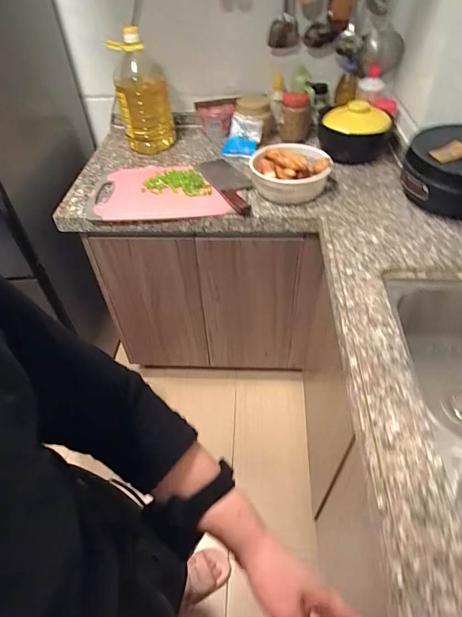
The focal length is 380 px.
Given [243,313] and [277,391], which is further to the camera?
[277,391]

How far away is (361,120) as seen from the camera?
1109 millimetres

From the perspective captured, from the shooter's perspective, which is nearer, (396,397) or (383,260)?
(396,397)

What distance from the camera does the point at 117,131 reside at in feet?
4.570

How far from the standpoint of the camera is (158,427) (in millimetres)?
410

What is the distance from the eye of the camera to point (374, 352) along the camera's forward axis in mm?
662

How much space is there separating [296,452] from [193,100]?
4.338 feet

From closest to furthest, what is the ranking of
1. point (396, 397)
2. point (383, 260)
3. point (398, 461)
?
point (398, 461) → point (396, 397) → point (383, 260)

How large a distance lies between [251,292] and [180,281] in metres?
0.221

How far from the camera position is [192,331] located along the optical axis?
1.338 meters

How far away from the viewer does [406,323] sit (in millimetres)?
876

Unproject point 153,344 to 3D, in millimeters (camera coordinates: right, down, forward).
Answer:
(-295, 138, 1440)

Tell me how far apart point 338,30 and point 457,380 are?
3.371ft

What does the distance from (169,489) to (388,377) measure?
408 mm

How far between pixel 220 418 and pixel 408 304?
2.810 ft

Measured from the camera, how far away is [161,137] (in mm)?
1241

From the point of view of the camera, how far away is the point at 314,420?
1.350 m

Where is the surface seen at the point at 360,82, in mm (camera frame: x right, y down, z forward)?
(432, -751, 1257)

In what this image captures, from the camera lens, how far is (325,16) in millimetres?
1102

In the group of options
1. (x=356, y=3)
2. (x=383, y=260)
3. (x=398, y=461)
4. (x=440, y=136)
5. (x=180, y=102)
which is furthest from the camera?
(x=180, y=102)

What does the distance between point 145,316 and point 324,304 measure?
593mm

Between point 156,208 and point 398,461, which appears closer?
point 398,461

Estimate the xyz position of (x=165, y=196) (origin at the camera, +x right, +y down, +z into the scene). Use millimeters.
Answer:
(-187, -316, 1072)
